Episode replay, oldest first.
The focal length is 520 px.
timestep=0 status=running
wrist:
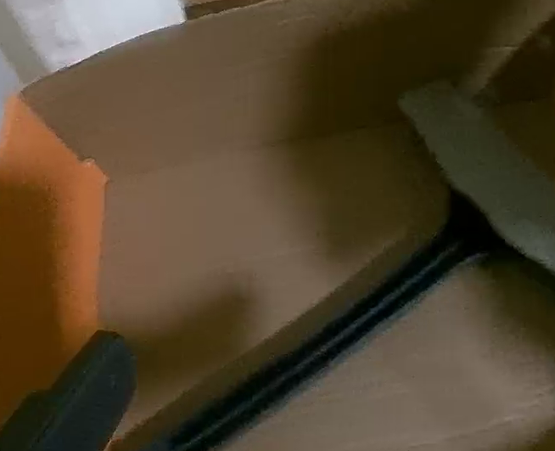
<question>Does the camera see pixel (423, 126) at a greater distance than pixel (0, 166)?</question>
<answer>yes</answer>
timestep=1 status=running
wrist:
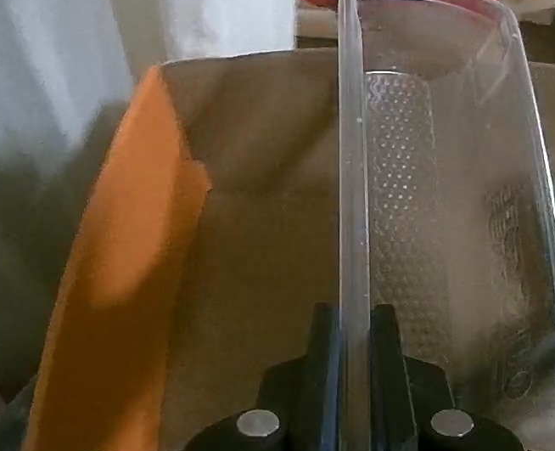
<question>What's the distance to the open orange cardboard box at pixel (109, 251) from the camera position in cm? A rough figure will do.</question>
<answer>17cm</answer>
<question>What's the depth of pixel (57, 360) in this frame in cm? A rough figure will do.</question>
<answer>13cm</answer>
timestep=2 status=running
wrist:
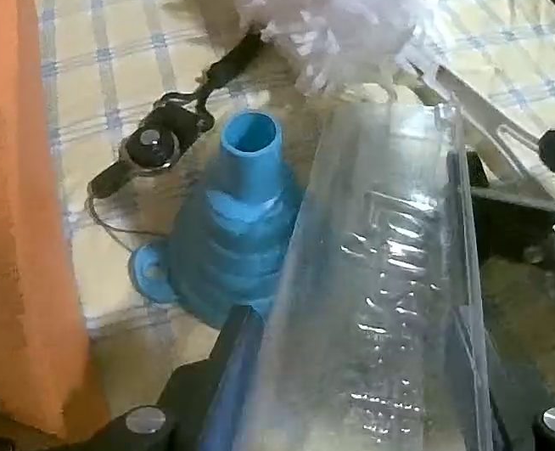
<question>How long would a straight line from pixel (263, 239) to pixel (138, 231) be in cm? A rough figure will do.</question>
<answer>7cm</answer>
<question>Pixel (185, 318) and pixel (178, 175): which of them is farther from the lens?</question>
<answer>pixel (178, 175)</answer>
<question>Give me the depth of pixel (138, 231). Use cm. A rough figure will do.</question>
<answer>20cm</answer>
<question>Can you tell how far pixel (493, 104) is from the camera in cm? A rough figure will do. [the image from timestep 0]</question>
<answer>27cm</answer>
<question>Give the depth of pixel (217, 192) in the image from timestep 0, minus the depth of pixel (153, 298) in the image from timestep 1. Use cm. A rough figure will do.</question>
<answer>7cm</answer>
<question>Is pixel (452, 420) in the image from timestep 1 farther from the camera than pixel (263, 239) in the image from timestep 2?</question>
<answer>no</answer>
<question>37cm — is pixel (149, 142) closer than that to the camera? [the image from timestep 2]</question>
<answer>yes</answer>
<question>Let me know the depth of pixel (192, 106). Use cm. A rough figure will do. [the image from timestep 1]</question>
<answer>21cm</answer>
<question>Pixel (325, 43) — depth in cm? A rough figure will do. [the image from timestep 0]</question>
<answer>23cm</answer>
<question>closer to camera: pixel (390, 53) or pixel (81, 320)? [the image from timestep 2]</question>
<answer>pixel (81, 320)</answer>
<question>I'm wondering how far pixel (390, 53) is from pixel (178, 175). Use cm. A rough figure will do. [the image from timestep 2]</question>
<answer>10cm</answer>
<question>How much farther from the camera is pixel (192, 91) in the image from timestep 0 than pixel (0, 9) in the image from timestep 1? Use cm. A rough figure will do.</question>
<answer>4cm</answer>
